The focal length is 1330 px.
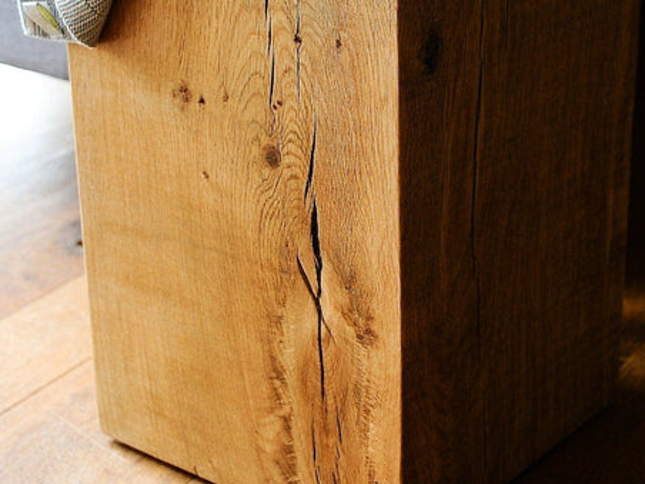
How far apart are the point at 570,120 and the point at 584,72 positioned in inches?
1.5

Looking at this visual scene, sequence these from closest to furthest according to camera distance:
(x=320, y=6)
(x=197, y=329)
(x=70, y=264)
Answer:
(x=320, y=6)
(x=197, y=329)
(x=70, y=264)

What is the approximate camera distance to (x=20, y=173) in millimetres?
1669

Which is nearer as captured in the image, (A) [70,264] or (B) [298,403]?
(B) [298,403]

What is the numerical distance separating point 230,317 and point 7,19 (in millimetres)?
583

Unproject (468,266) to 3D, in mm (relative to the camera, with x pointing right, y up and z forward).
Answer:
(103, -17, 941)

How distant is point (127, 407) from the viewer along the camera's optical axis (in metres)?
1.10

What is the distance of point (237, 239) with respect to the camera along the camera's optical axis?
969 mm

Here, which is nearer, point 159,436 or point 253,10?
point 253,10

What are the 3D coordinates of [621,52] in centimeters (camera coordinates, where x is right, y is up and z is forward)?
(23, 15, 103)

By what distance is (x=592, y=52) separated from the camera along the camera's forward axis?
1.00 meters

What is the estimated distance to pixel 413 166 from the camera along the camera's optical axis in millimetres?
865

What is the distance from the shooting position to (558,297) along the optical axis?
1.05 m

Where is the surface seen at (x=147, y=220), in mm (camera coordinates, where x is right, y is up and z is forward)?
(-133, 17, 1023)

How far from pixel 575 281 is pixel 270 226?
0.27 m

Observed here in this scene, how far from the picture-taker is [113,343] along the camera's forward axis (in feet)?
3.58

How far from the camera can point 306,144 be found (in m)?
0.90

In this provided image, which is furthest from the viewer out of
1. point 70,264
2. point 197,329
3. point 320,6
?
point 70,264

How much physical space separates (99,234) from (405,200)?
300 millimetres

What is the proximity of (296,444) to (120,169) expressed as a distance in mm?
246

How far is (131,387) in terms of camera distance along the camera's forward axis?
109cm

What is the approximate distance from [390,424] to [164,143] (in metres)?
0.26
